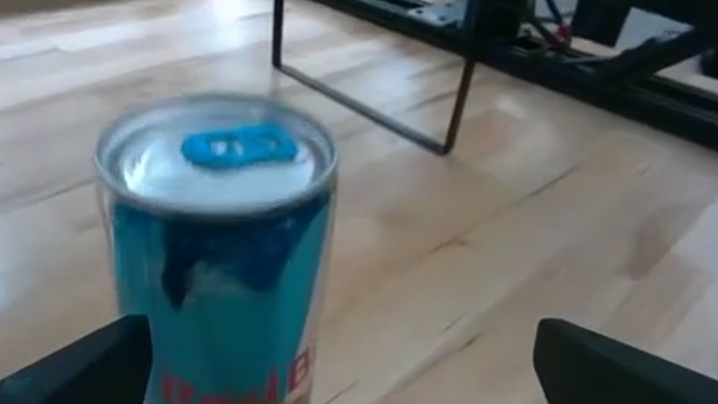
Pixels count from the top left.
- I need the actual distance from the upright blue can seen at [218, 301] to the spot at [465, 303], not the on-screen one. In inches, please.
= 7.6
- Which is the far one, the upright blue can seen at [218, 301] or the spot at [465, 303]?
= spot at [465, 303]
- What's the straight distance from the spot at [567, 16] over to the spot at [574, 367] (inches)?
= 23.2
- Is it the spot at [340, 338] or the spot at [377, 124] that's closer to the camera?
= spot at [340, 338]
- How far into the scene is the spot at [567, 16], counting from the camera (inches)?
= 24.1
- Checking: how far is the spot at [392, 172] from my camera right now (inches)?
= 15.1
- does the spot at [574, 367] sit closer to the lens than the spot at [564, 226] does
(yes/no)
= Yes
